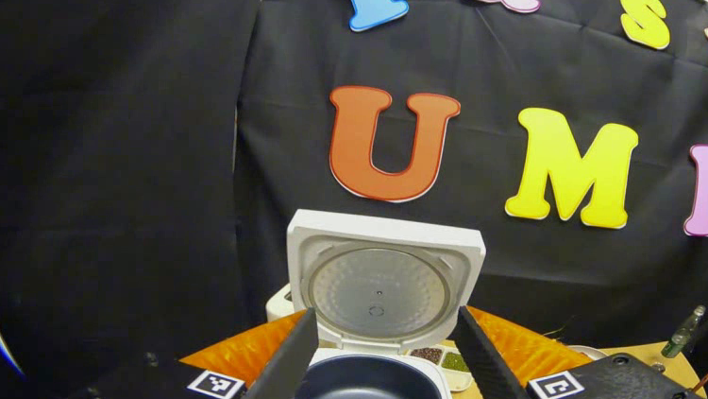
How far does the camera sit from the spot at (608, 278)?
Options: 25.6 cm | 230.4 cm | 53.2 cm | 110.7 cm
53.2 cm
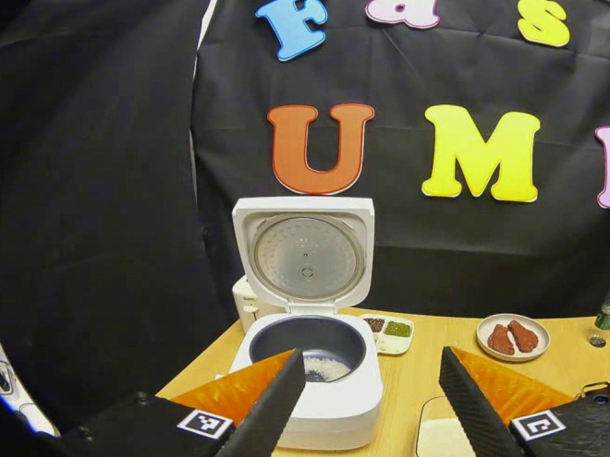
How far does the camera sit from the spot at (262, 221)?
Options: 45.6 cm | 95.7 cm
45.6 cm
